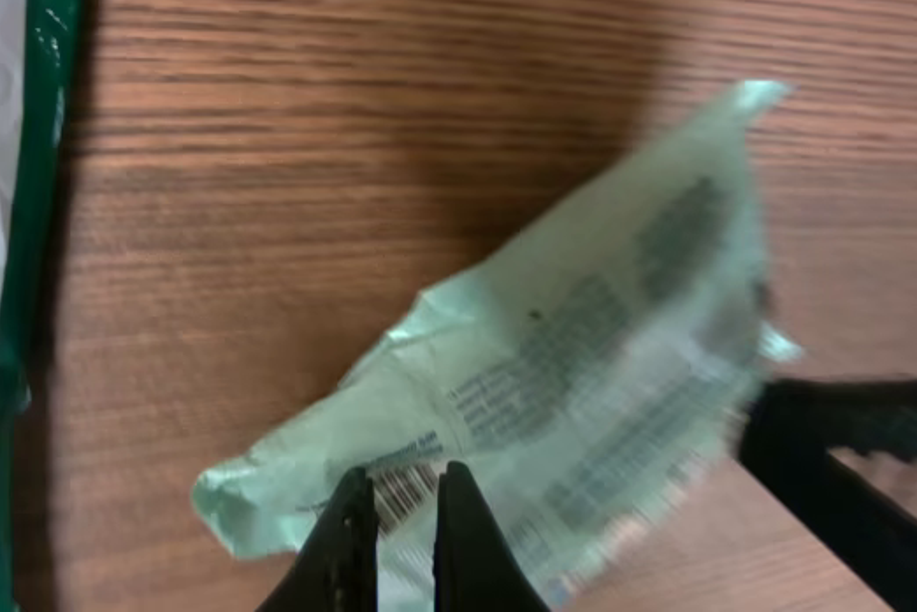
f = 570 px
In this shot, the vertical image direction of the pale green packet at x=566, y=368 with respect to the barcode at x=404, y=486 is up.
The gripper is, relative to the pale green packet at x=566, y=368 in this image, on the left.
In the photo, the barcode at x=404, y=486 appears, relative to the pale green packet at x=566, y=368, more to the left.
